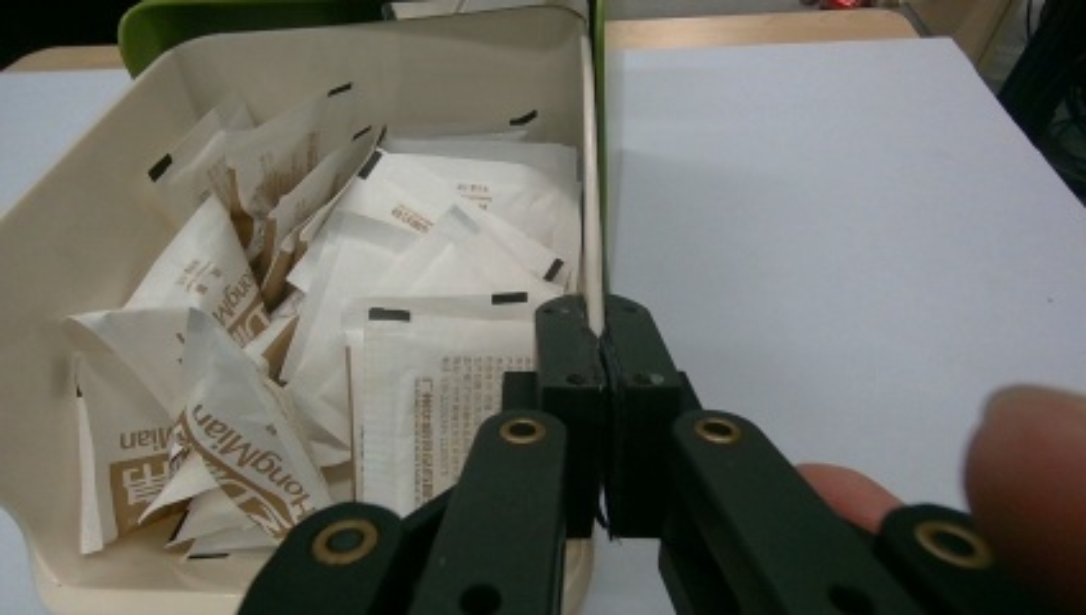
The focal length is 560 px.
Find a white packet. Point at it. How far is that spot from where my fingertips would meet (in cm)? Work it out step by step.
Where the fingertips would meet: pixel (585, 350), depth ≈ 11.2 cm
White packet: pixel (126, 421), depth ≈ 15.0 cm
Forward = object depth - fingertip depth = 15.0 - 11.2 = 3.8 cm
Right of the fingertips ≈ -12.1 cm
Down from the fingertips ≈ 2.2 cm
Total distance = √(forward² + right² + down²) = √(3.8² + (-12.1)² + 2.2²) = 12.9 cm
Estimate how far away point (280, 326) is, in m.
0.156
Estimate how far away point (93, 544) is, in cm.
13.9
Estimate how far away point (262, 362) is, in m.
0.146
